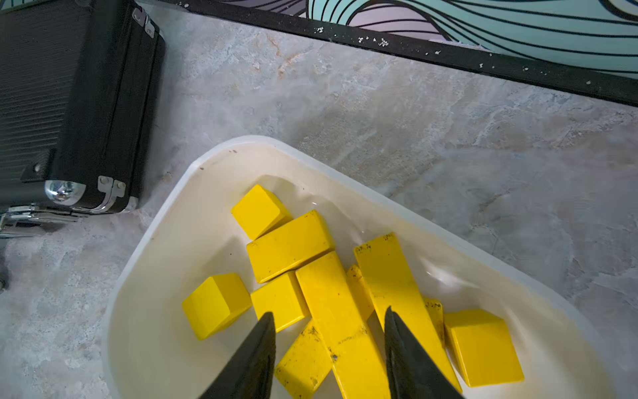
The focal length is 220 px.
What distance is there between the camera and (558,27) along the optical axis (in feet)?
0.606

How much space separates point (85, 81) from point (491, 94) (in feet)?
1.129

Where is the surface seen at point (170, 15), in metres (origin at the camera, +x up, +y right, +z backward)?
(0.212, -0.193, -0.281)

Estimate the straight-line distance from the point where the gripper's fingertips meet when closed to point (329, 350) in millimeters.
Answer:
57

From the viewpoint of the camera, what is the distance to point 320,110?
0.702ft

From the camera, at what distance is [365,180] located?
19.0 cm

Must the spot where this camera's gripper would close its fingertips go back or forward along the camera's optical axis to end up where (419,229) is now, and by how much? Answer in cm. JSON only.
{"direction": "forward", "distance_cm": 2.0}

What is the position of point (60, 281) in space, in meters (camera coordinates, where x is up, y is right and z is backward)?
(-0.078, -0.261, -0.222)

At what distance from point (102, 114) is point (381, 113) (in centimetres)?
24.7

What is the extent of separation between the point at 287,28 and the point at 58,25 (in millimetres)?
212

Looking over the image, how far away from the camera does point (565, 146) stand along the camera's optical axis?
171 millimetres

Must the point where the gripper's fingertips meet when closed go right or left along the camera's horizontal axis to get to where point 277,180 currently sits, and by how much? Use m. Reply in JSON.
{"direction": "left", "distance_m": 0.037}

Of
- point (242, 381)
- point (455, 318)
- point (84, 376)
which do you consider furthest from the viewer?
point (84, 376)

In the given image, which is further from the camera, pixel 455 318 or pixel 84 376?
pixel 84 376

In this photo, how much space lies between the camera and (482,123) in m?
0.186

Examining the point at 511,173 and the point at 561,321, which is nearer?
the point at 561,321

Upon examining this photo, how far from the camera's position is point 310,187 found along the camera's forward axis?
0.167 m

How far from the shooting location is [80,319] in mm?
210

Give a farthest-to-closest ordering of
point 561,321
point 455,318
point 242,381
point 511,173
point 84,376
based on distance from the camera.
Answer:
point 84,376 > point 511,173 > point 455,318 > point 561,321 > point 242,381

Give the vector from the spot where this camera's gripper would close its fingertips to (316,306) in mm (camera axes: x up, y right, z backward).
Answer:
(-15, -5, -49)

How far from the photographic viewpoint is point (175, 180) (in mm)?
224

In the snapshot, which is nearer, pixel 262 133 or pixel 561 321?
pixel 561 321

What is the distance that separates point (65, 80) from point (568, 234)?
0.408 meters

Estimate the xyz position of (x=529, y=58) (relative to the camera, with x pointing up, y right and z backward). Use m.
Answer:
(0.121, 0.190, -0.208)

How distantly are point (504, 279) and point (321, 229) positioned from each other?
102mm

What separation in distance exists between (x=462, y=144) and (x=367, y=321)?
0.489 ft

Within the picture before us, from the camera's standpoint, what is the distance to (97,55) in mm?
197
